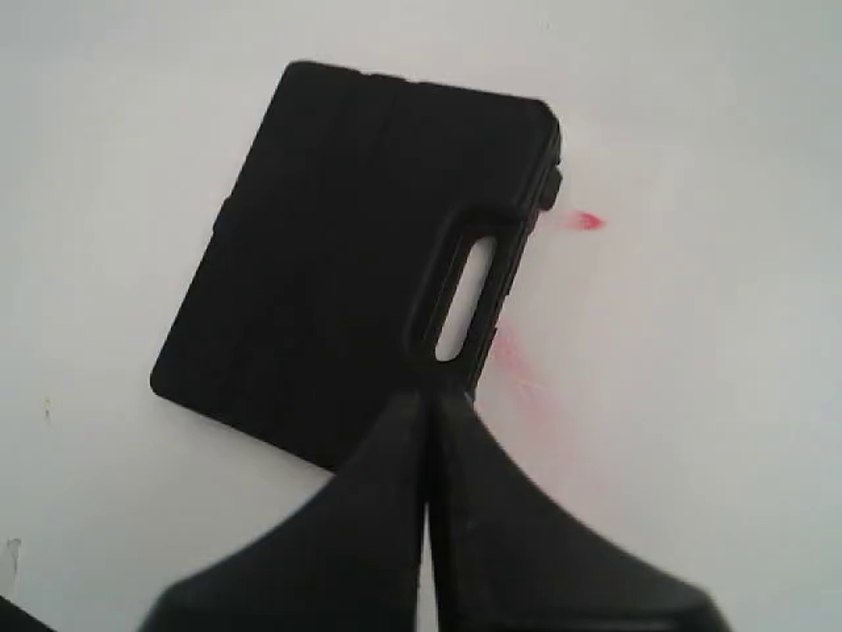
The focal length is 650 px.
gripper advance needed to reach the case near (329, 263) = 317 mm
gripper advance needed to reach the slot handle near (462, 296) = 330 mm
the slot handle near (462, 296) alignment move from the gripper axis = right 33 mm, then down 92 mm
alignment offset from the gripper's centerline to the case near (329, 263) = left 59 mm, then down 63 mm
